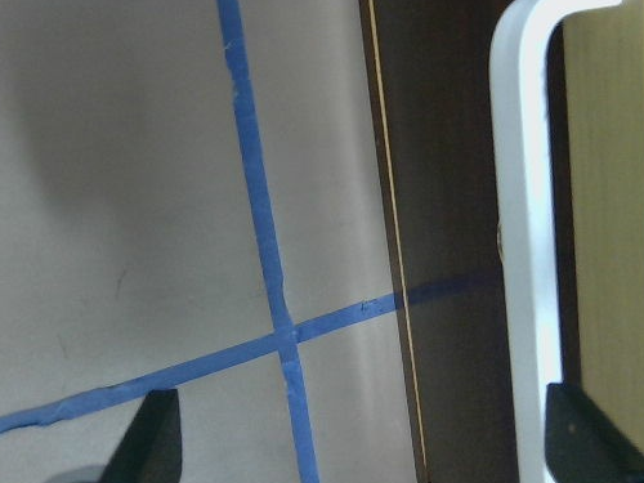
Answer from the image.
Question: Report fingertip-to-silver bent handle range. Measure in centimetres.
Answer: ~10.5 cm.

